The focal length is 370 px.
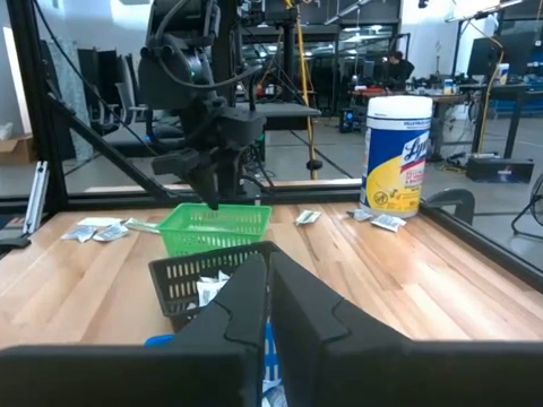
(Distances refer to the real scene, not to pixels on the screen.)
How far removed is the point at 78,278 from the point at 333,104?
4.349 m

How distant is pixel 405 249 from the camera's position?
0.571 metres

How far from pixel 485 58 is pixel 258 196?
141.56 inches

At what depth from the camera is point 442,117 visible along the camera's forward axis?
3.946 meters

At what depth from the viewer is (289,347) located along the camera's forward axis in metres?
0.080

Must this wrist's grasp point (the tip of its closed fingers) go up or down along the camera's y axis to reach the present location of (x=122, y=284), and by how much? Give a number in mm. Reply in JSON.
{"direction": "down", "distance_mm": 87}

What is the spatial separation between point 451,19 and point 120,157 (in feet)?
14.844

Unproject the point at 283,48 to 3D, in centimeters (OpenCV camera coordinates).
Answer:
(6.6, -93.5, 221.8)

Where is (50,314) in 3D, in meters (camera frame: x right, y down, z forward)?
(-0.251, 0.127, 0.391)

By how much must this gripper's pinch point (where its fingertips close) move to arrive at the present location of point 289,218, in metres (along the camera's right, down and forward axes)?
(0.031, 0.010, 0.586)

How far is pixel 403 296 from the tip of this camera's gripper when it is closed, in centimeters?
38.3

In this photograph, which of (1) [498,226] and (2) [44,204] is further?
(1) [498,226]

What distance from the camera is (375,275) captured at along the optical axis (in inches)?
19.46

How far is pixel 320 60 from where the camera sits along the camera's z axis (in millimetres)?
4370

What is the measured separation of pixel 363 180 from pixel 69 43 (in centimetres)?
388.9

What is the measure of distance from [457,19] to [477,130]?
1377 millimetres

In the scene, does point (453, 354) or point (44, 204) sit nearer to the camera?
point (453, 354)

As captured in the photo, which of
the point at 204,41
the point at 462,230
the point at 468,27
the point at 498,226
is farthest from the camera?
the point at 468,27

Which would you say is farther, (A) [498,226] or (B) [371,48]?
(B) [371,48]

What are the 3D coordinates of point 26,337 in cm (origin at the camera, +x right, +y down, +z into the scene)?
(-25.4, 13.9, 35.3)

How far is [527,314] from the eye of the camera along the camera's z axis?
0.417 metres

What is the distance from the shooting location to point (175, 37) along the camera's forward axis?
0.395 meters

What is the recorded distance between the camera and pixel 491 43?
343.2 centimetres

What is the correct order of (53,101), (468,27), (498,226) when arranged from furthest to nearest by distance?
(468,27) > (498,226) > (53,101)

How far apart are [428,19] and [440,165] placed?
5.768ft

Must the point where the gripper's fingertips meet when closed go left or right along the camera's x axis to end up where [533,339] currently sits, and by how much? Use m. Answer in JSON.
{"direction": "right", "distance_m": 0.252}

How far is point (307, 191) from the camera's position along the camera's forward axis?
0.827m
